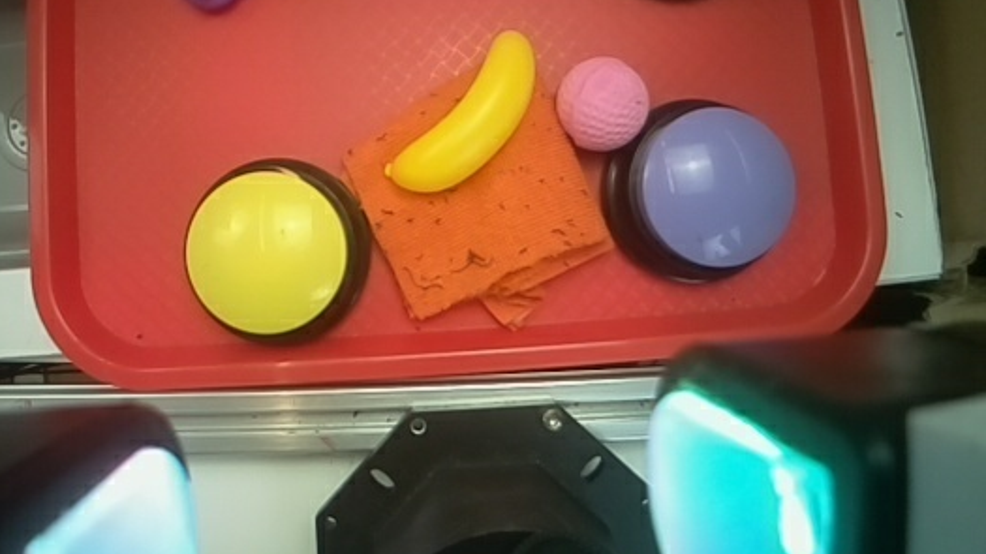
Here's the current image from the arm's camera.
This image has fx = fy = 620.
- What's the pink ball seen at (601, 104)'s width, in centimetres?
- The pink ball seen at (601, 104) measures 4.1cm across.
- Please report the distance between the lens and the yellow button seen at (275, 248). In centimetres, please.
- In this image, the depth of the yellow button seen at (275, 248) is roughly 26.1cm.
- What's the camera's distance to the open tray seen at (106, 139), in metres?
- Along the camera's viewing axis, the open tray seen at (106, 139) is 0.299m out.
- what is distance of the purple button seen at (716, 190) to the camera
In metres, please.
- Relative to the camera, the purple button seen at (716, 190) sits at a depth of 0.269m.
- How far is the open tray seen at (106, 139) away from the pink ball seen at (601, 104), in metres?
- From the open tray seen at (106, 139) to the pink ball seen at (601, 104) it is 0.236m.
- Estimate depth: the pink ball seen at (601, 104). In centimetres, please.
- Along the camera's viewing axis, the pink ball seen at (601, 104) is 27.1cm out.
